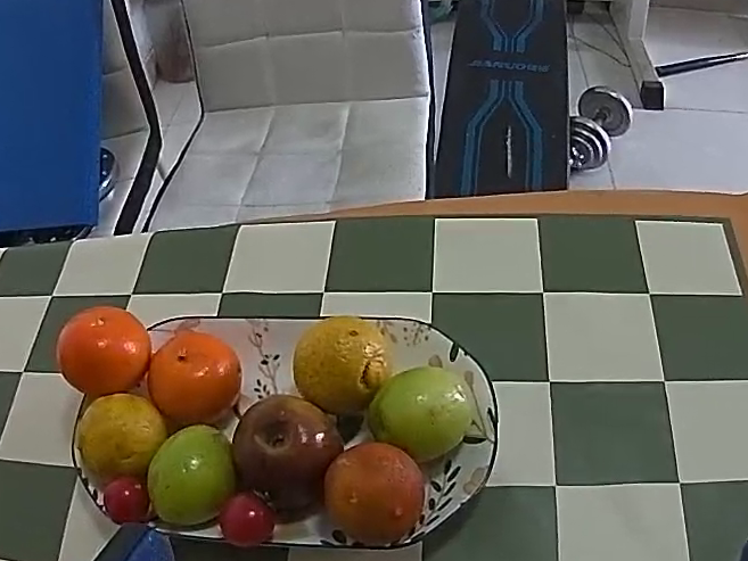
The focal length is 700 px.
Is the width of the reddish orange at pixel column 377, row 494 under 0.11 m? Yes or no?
yes

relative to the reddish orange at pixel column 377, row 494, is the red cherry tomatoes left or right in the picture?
left

